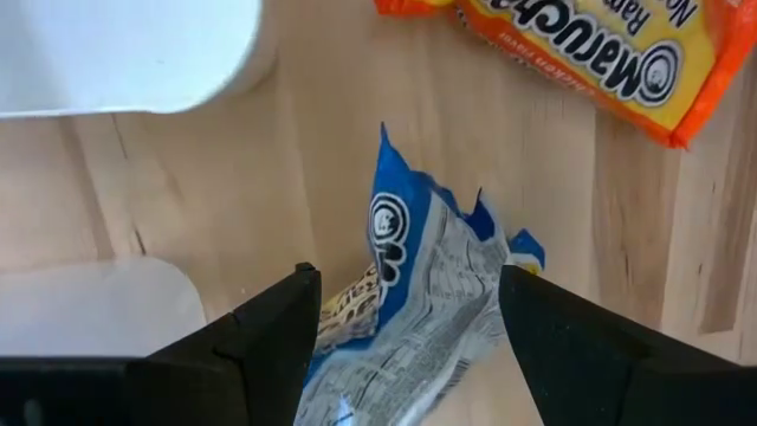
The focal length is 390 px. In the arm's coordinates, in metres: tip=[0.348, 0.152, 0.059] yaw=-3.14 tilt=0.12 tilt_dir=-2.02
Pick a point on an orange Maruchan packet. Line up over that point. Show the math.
Orange Maruchan packet: at (651, 53)
Spot straight below the gripper: (395, 221)
Offset right in the picture: about 0.090 m
Offset up in the picture: about 0.069 m
Picture right, in the arm's axes = (cos(yaw), sin(yaw)) = (cos(-3.14), sin(-3.14)) = (-1.000, -0.002)
Picture up, in the arm's axes = (-sin(yaw), cos(yaw)) = (0.002, -1.000)
Move = offset right * picture right + offset up * picture up = 0.090 * (-1.000, -0.002) + 0.069 * (0.002, -1.000) = (-0.090, -0.069) m
New position = tip + move = (0.348, 0.152) + (-0.090, -0.069) = (0.258, 0.083) m
Length of the move = sqrt((-0.090)^2 + (-0.069)^2) = 0.113 m
Lined up already (within 0.02 m)? 0.113 >= 0.02, so no
